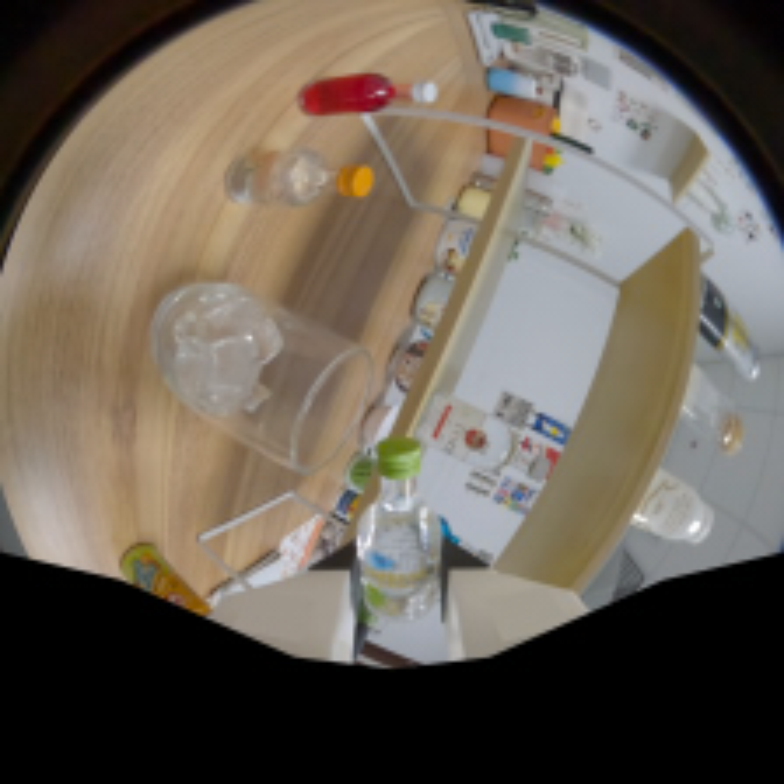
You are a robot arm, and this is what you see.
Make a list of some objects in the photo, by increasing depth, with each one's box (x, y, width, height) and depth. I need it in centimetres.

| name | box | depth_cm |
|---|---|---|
| clear plastic cup | [150, 284, 224, 192] | 10.8 |
| clear bottle with orange cap | [224, 147, 150, 59] | 12.4 |
| wooden shelf | [343, 140, 189, 402] | 18.3 |
| wooden shelf | [494, 231, 206, 361] | 19.8 |
| glass jar | [434, 220, 42, 56] | 53.5 |
| glass jar | [413, 273, 42, 56] | 56.8 |

